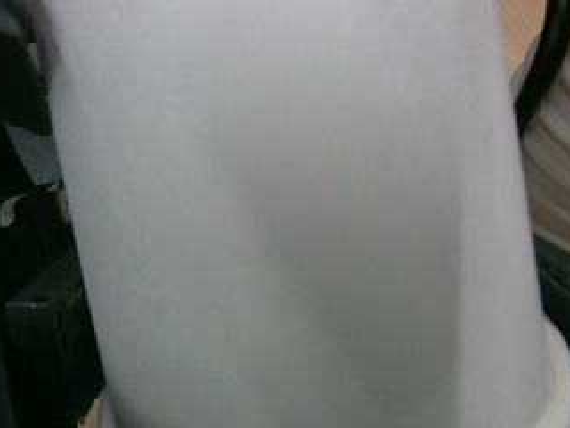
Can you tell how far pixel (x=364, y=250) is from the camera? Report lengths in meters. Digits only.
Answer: 0.058
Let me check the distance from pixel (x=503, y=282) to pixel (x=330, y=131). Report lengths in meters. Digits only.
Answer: 0.036
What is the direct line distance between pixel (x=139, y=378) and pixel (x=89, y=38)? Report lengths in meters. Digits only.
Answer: 0.053
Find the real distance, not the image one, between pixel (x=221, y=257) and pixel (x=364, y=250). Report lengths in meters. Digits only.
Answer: 0.021
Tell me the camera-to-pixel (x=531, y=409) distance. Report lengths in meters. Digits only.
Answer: 0.065
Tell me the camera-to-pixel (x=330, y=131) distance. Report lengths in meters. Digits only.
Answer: 0.055
